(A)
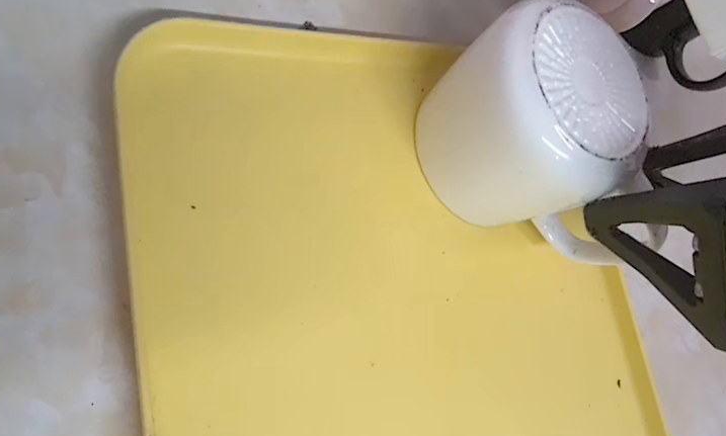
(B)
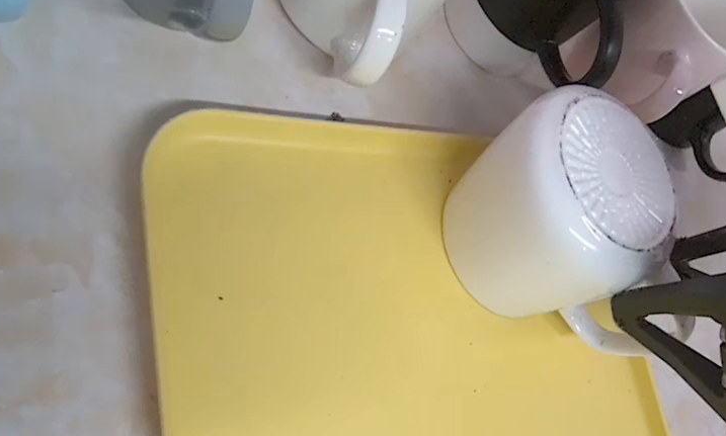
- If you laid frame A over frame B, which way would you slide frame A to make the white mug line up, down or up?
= down
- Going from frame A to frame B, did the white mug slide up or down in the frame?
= down
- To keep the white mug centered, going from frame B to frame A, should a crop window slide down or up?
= up
